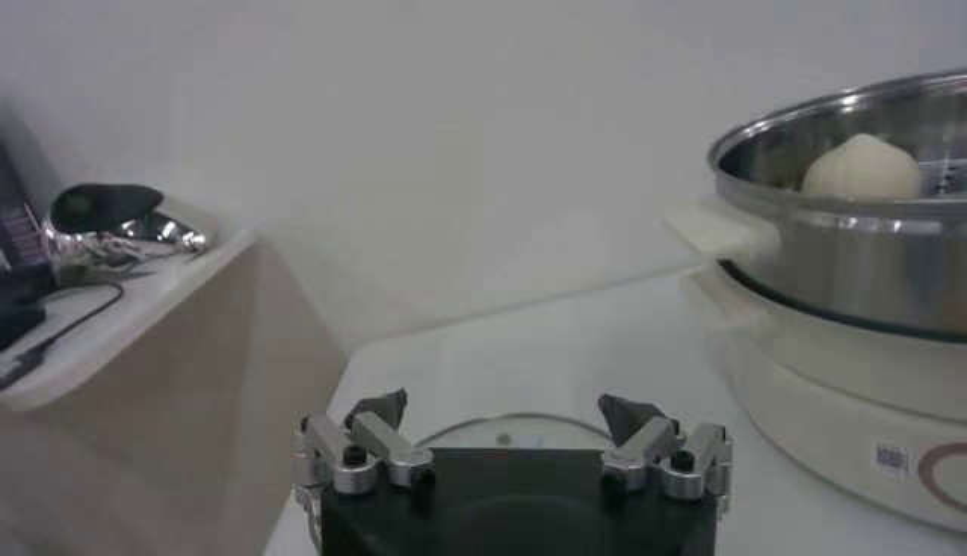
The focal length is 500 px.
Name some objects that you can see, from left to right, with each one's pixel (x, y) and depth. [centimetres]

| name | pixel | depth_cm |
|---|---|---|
| black cable | [11, 372] | 38.3 |
| clear glass lid | [523, 429] | 46.8 |
| white electric steamer pot | [839, 327] | 27.6 |
| white steamed bun | [865, 165] | 36.7 |

